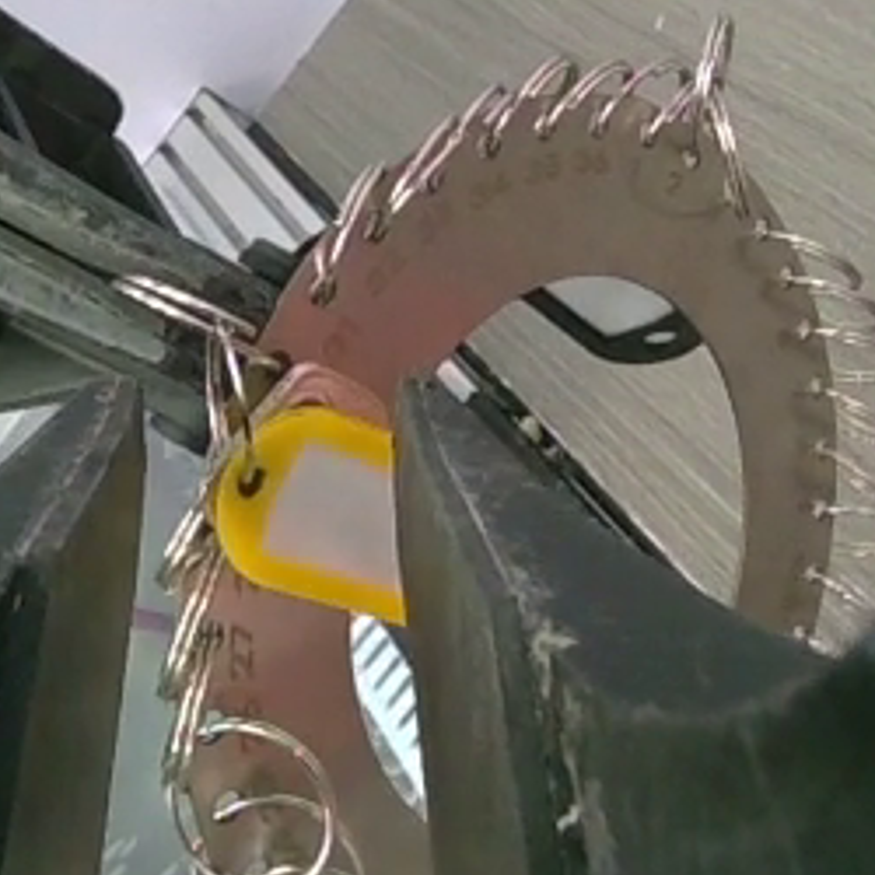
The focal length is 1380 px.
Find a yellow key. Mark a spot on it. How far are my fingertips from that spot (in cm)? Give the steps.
Where the fingertips would meet: pixel (265, 415), depth ≈ 14.9 cm
Yellow key: pixel (299, 498), depth ≈ 15.6 cm
Ahead = object depth − fingertip depth = 15.6 − 14.9 = 0.7 cm
Right of the fingertips ≈ 0.4 cm
Down from the fingertips ≈ 1.0 cm
Distance = √(ahead² + right² + down²) = √(0.7² + 0.4² + 1.0²) = 1.3 cm
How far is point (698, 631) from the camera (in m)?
0.081
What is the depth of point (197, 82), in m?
0.875
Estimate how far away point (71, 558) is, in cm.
9.8
